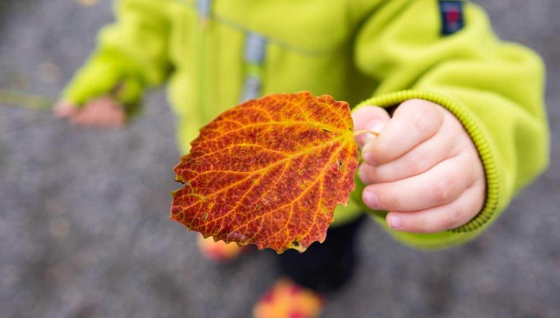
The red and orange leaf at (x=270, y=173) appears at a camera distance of 211 mm.
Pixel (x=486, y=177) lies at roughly 262 mm from the camera.
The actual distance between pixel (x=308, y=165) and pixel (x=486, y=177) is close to 94 mm.
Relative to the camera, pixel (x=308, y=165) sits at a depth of 212 mm.
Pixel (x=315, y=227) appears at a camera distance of 207 mm.
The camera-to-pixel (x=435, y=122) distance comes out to 242 mm.
